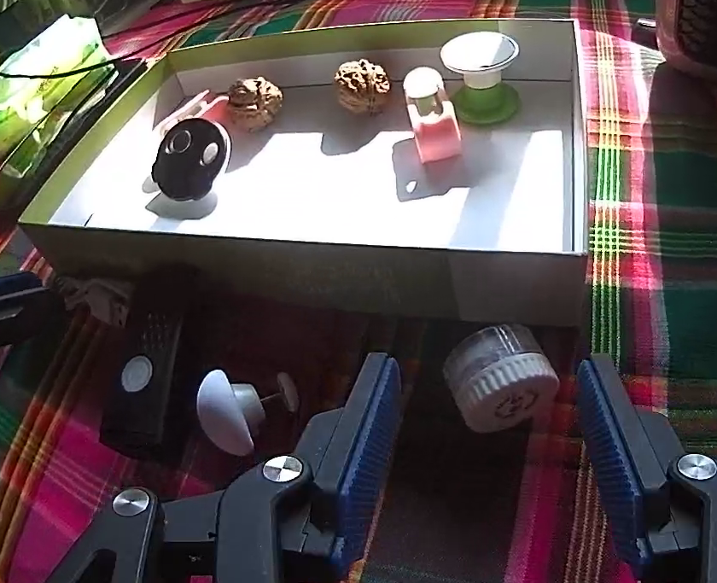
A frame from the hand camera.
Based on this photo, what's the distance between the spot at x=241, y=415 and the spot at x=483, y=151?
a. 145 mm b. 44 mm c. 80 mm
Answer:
a
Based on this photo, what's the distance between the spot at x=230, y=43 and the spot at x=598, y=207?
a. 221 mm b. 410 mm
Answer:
a
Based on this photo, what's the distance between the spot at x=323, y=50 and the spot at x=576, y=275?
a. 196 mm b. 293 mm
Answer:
a
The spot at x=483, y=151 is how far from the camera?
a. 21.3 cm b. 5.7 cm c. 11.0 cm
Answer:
a
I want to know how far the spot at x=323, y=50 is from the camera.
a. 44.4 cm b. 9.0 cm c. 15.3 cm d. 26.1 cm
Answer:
d
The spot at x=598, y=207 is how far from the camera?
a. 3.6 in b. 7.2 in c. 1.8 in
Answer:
b
